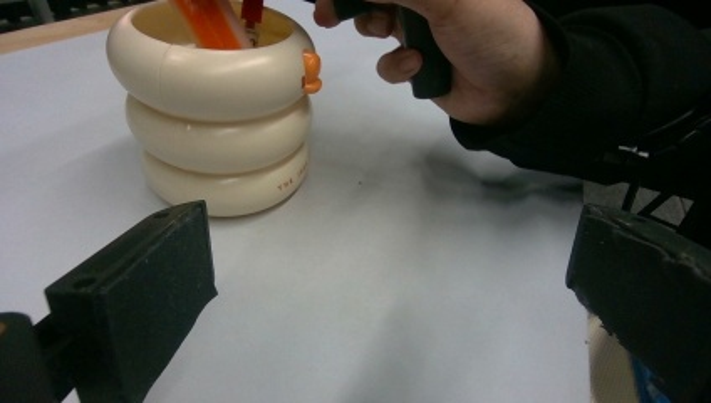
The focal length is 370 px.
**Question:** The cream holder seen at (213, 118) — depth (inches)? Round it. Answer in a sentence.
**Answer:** Looking through the camera, the cream holder seen at (213, 118) is about 7 inches away.

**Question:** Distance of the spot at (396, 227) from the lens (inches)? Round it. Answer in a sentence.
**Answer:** The distance from the camera to the spot at (396, 227) is 9 inches.

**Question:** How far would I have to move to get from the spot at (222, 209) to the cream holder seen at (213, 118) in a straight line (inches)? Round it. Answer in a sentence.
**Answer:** The distance of the spot at (222, 209) from the cream holder seen at (213, 118) is about 2 inches.

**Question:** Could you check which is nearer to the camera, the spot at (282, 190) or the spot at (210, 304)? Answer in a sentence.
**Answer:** Between the spot at (282, 190) and the spot at (210, 304), the one more in the foreground is the spot at (210, 304).

